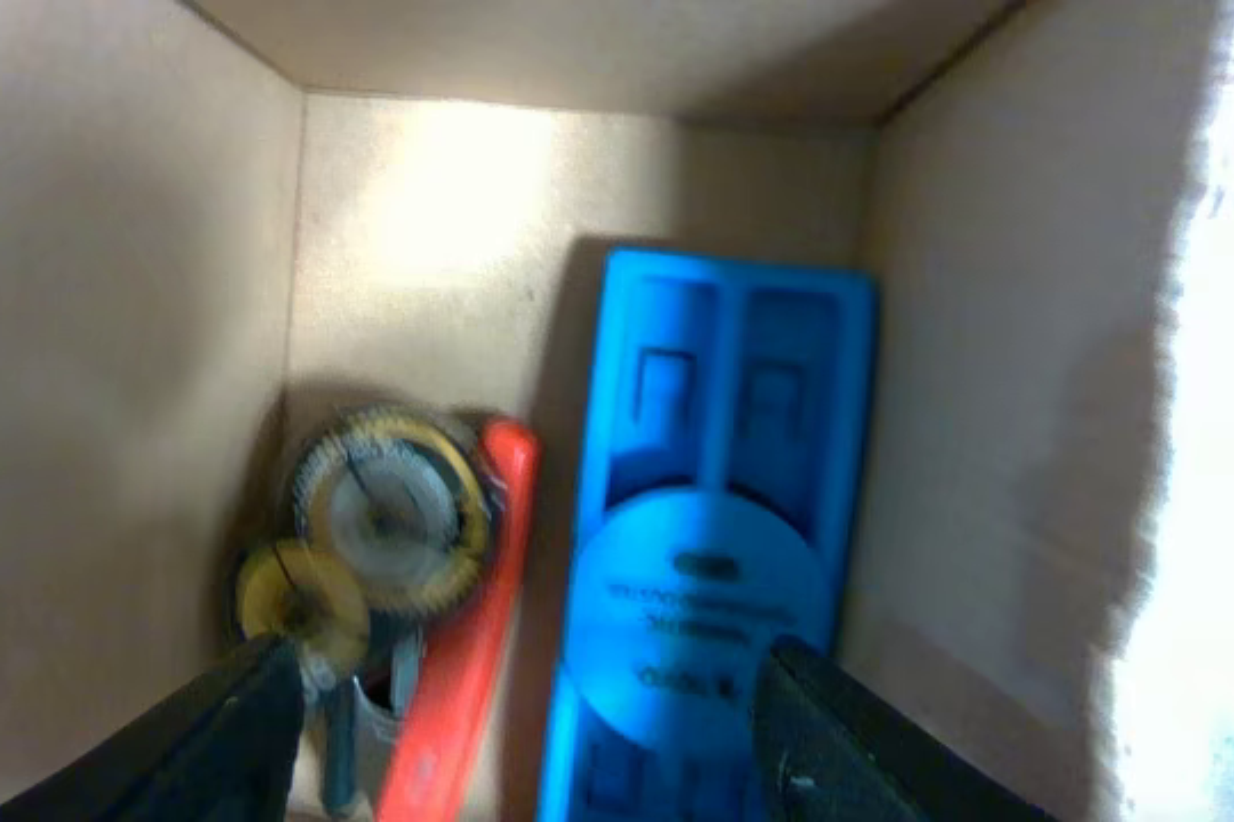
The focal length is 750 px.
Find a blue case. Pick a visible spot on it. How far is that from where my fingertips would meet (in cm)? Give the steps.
Where the fingertips would meet: pixel (512, 675), depth ≈ 9.5 cm
Blue case: pixel (730, 375), depth ≈ 14.5 cm
Forward = object depth - fingertip depth = 14.5 - 9.5 = 5.0 cm
Right of the fingertips ≈ 4.2 cm
Down from the fingertips ≈ -4.1 cm
Distance = sqrt(forward^2 + right^2 + down^2) = sqrt(5.0^2 + 4.2^2 + (-4.1)^2) = 7.7 cm
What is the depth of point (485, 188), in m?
0.170
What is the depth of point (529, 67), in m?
0.144
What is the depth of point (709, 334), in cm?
14.7
